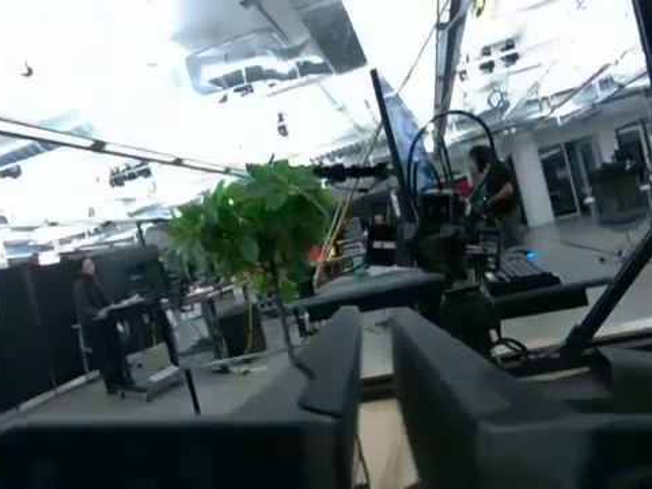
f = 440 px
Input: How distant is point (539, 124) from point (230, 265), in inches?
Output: It comes to 192.5 inches.
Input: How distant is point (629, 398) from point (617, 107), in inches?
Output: It comes to 197.7 inches.
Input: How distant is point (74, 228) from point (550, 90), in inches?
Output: It comes to 223.9 inches.
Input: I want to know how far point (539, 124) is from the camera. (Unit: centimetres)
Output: Estimated at 467.0 centimetres.
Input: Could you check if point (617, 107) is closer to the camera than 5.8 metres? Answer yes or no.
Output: Yes.
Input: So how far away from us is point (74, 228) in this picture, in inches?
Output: Roughly 211.8 inches from the viewpoint.
